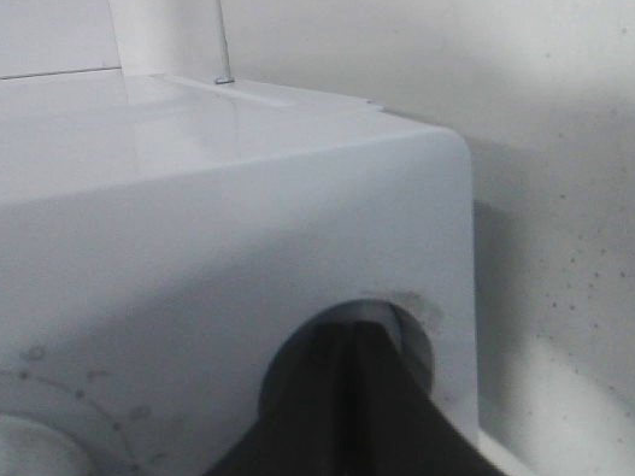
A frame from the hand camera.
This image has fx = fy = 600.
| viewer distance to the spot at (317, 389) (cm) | 9 |
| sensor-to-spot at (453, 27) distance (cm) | 14 |
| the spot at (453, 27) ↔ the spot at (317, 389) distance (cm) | 9 |
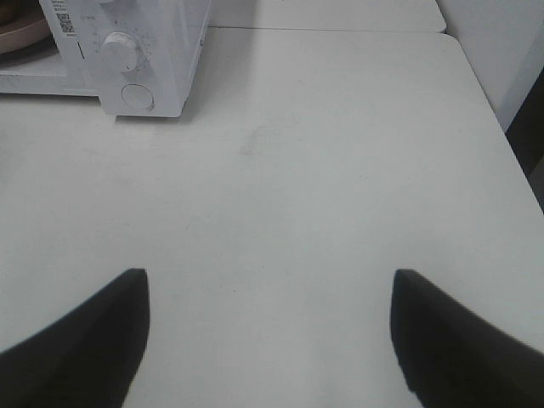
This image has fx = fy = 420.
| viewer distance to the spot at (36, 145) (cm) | 51 |
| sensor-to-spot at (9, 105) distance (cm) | 55 |
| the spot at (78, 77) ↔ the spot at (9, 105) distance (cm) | 14 |
